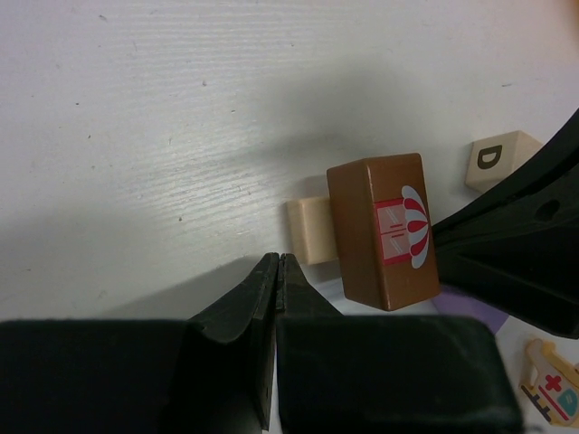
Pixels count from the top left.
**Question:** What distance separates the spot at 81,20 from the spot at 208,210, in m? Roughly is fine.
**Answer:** Estimated: 0.09 m.

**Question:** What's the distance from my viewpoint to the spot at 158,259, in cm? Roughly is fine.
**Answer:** About 14 cm.

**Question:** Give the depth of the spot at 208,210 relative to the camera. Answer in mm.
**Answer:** Around 148 mm.

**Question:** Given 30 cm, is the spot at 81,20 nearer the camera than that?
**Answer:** Yes

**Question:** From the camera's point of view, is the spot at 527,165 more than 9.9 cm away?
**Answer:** Yes

